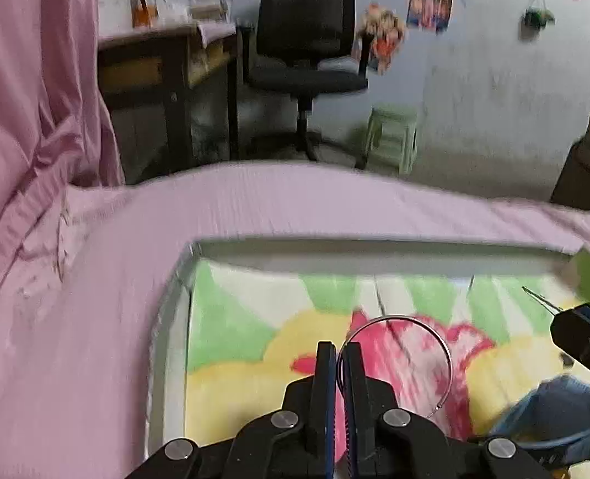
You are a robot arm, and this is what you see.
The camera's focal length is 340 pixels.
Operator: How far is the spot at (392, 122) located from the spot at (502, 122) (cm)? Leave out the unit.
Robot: 92.0
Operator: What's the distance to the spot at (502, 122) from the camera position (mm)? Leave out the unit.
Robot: 1860
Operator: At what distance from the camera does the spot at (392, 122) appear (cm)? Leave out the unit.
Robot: 161.5
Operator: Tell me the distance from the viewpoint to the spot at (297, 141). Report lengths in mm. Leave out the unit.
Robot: 1569
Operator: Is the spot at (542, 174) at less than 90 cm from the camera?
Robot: Nope
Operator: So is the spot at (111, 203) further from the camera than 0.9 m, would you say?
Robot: Nope
